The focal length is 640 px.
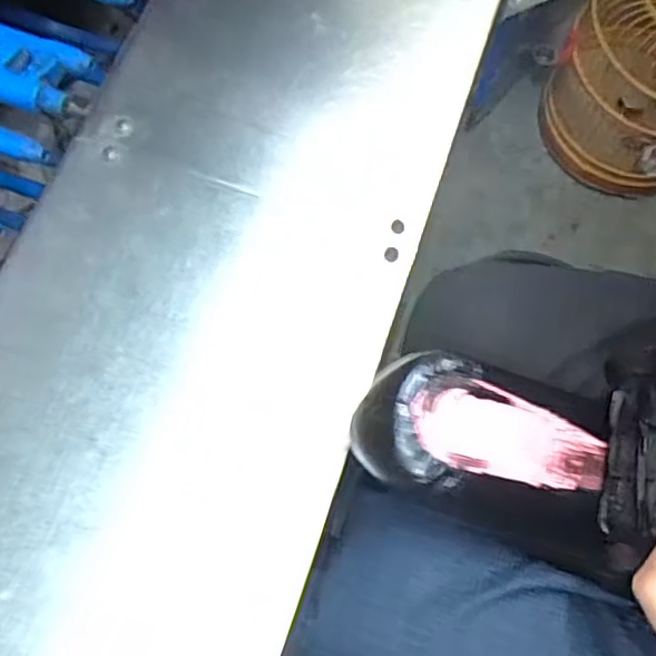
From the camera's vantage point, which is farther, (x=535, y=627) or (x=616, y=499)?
(x=535, y=627)

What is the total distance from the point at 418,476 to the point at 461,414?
0.033m

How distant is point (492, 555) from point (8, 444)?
267 millimetres

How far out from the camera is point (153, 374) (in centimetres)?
38.1

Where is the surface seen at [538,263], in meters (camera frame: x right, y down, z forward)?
(0.134, -0.041, 0.393)

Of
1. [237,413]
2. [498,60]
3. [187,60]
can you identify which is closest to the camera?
[237,413]

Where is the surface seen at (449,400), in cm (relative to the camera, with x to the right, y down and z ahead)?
(5.4, 3.2, 27.9)

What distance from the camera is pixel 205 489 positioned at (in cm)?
36.9

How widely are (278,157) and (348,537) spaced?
239mm

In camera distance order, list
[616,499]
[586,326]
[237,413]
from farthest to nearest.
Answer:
[237,413], [586,326], [616,499]

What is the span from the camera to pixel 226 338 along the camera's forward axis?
1.275 feet

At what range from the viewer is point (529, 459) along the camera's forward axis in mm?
281

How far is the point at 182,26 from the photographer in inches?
17.84

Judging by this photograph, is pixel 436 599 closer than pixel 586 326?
Yes

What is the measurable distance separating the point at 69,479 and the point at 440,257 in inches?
33.69

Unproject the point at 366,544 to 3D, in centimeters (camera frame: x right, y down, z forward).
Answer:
(2.0, 10.9, 32.2)

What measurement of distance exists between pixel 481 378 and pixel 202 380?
172 mm

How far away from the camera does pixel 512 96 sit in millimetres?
1240

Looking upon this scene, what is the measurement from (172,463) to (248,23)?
0.992ft

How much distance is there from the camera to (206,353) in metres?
0.387

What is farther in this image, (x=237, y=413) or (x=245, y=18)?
(x=245, y=18)

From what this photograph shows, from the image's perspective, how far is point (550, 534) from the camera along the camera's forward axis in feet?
0.967

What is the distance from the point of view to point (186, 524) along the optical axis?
0.362m
